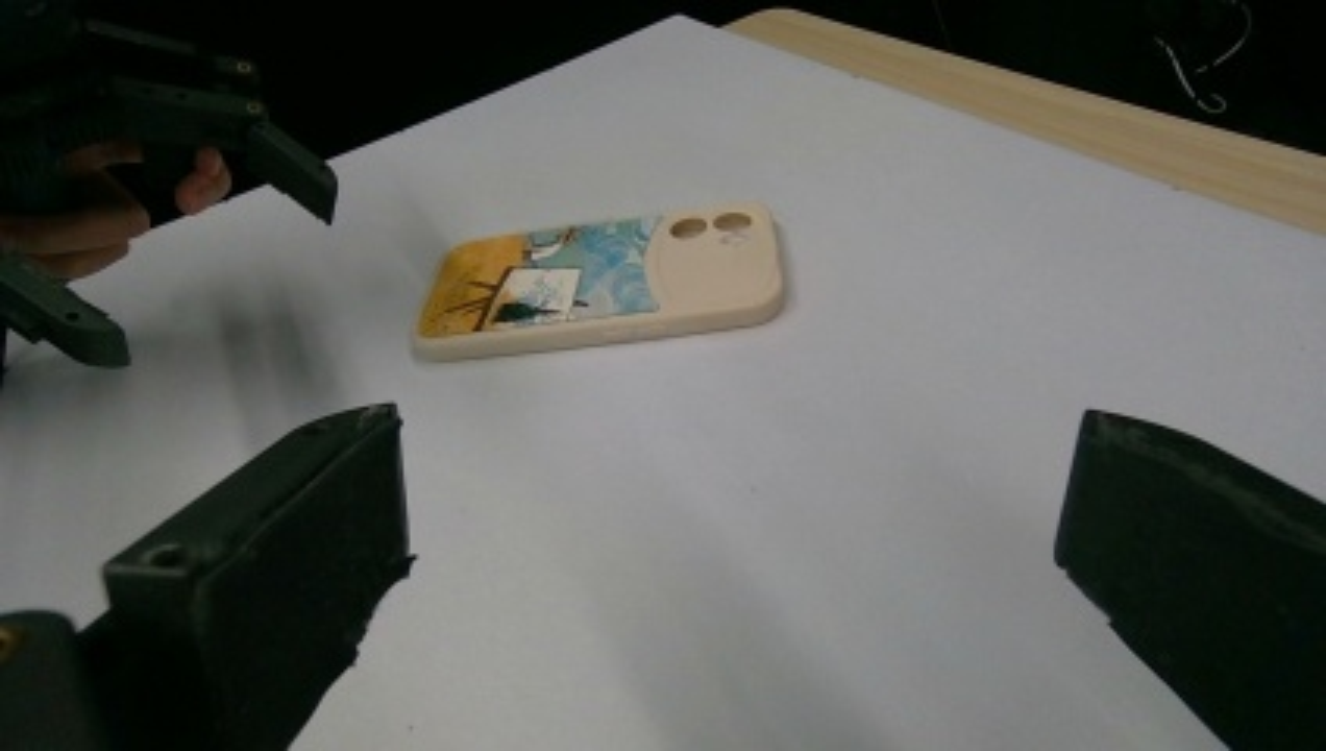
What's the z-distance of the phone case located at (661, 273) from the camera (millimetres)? Roughly 308 millimetres
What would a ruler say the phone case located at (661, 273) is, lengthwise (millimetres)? Roughly 166 millimetres
